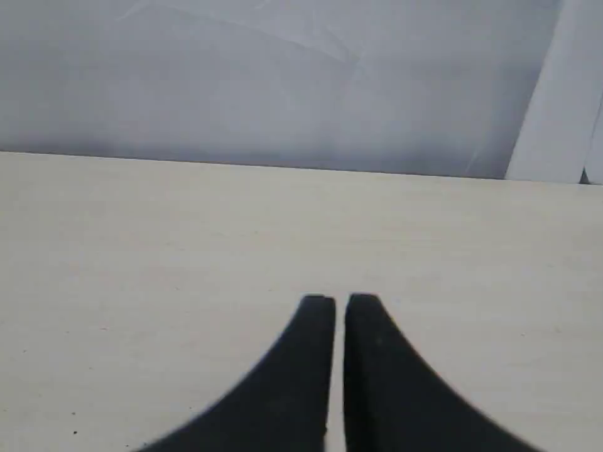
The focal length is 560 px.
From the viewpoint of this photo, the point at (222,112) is six hundred seventy-five millimetres away.
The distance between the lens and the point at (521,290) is four hundred eighty-eight millimetres.
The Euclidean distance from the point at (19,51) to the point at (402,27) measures four hundred twenty-four millimetres.
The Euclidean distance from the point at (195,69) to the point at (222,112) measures fifty-nine millimetres.
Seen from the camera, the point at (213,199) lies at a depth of six hundred seven millimetres.
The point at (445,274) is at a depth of five hundred three millimetres.
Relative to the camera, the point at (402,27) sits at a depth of six hundred thirty-three millimetres.
